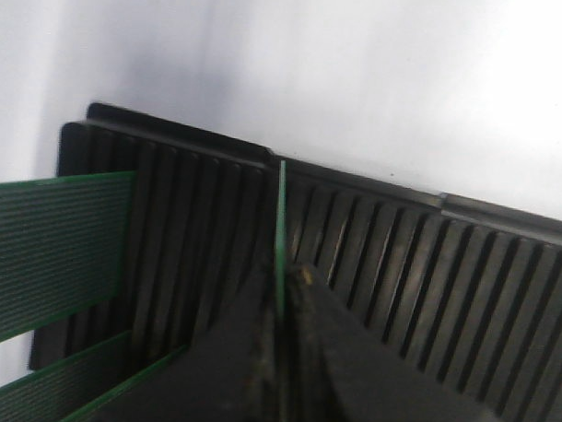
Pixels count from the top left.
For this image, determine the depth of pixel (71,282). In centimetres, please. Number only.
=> 18.4
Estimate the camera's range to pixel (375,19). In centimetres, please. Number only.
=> 21.2
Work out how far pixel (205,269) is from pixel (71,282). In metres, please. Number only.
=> 0.055
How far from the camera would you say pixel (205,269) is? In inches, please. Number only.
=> 8.2
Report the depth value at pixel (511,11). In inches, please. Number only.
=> 8.1
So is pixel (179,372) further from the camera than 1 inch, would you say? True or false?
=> True.
